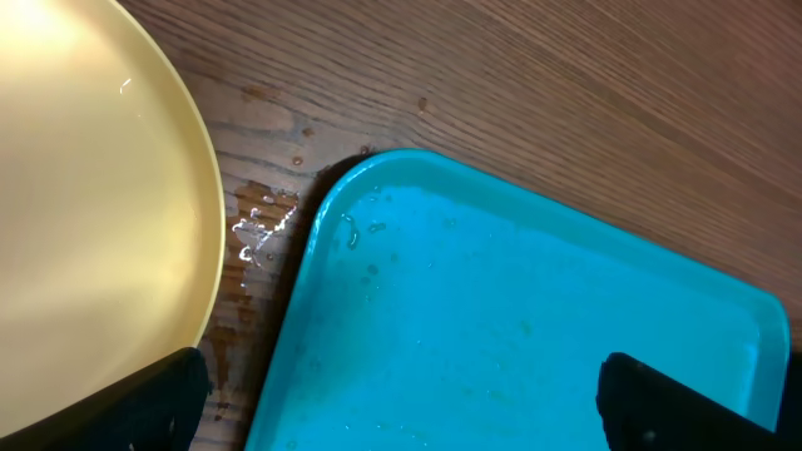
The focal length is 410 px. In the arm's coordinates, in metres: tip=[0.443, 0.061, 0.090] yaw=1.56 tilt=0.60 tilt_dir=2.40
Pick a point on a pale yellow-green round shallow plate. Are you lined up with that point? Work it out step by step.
Pale yellow-green round shallow plate: pixel (88, 188)
Where the gripper would land if lowered vertically: (312, 297)
Offset right in the picture ≈ -0.081 m
Offset up in the picture ≈ 0.044 m
Picture right, in the arm's axes = (cos(yaw), sin(yaw)) = (cos(1.56), sin(1.56)) = (0.011, 1.000)
Picture up, in the arm's axes = (-sin(yaw), cos(yaw)) = (-1.000, 0.011)
Move = offset right * picture right + offset up * picture up = -0.081 * (0.011, 1.000) + 0.044 * (-1.000, 0.011) = (-0.045, -0.081) m
Goal = tip + move = (0.443, 0.061) + (-0.045, -0.081) = (0.398, -0.020) m
Length of the move = sqrt((-0.045)^2 + (-0.081)^2) = 0.093 m
Lined up (within 0.02 m)? 0.093 >= 0.02, so no
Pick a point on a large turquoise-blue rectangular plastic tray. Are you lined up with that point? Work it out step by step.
Large turquoise-blue rectangular plastic tray: pixel (501, 326)
Where the gripper would land if lowered vertically: (312, 297)
Offset right in the picture ≈ 0.108 m
Offset up in the picture ≈ -0.025 m
Picture right, in the arm's axes = (cos(yaw), sin(yaw)) = (cos(1.56), sin(1.56)) = (0.011, 1.000)
Picture up, in the arm's axes = (-sin(yaw), cos(yaw)) = (-1.000, 0.011)
Move = offset right * picture right + offset up * picture up = 0.108 * (0.011, 1.000) + (-0.025) * (-1.000, 0.011) = (0.026, 0.108) m
Goal = tip + move = (0.443, 0.061) + (0.026, 0.108) = (0.469, 0.169) m
Length of the move = sqrt(0.026^2 + 0.108^2) = 0.111 m
Lined up (within 0.02 m)? 0.111 >= 0.02, so no
